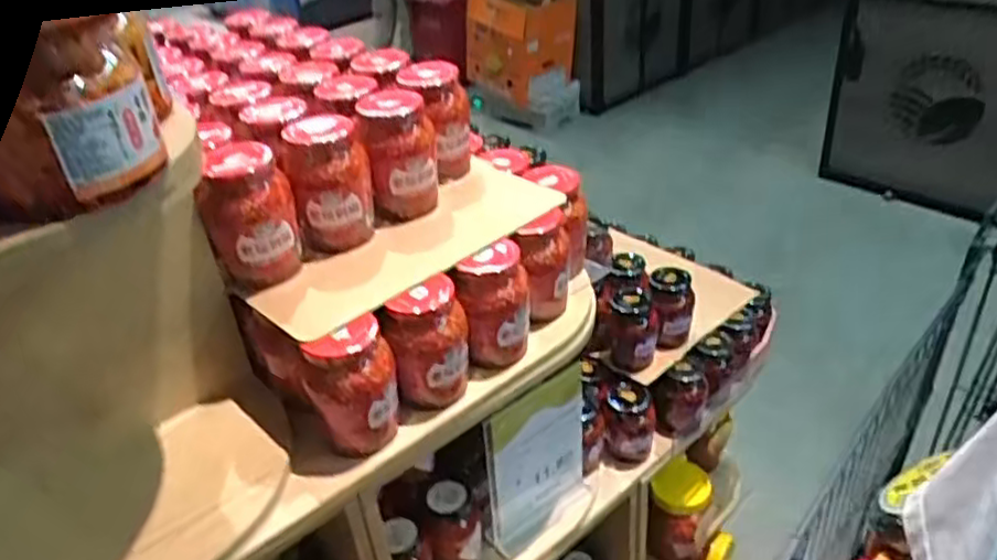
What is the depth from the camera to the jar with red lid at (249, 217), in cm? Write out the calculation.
Edges: (225, 144), (275, 284)
Actual size parallel to the image plane ~ 13.8 cm
Apparent size = sqrt((275 - 225)**2 + (284 - 144)**2) = 149 px
Focal length ~ 760 px
Distance = focal length * actual size / apparent size = 760 * 13.8 / 149 = 70.4 cm
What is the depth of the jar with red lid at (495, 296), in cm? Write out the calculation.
Edges: (484, 249), (509, 365)
Actual size parallel to the image plane ~ 12.1 cm
Apparent size = sqrt((509 - 484)**2 + (365 - 249)**2) = 119 px
Distance = focal length * actual size / apparent size = 760 * 12.1 / 119 = 77.3 cm
